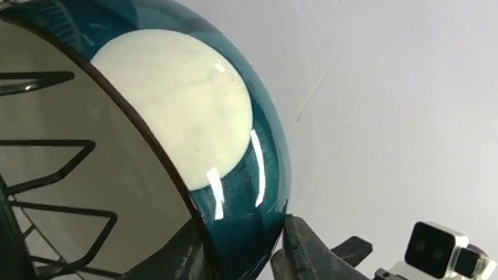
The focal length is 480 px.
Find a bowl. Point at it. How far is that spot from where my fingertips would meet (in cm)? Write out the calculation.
Where the fingertips would meet: at (245, 219), depth ≈ 14.9 cm
Bowl: at (155, 93), depth ≈ 11.3 cm
Forward = object depth - fingertip depth = 11.3 - 14.9 = -3.6 cm
Right of the fingertips ≈ -2.1 cm
Down from the fingertips ≈ -3.4 cm
Distance = √(forward² + right² + down²) = √((-3.6)² + (-2.1)² + (-3.4)²) = 5.4 cm
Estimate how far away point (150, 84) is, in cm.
11.4
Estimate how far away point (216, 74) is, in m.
0.126
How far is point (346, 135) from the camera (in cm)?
66.9
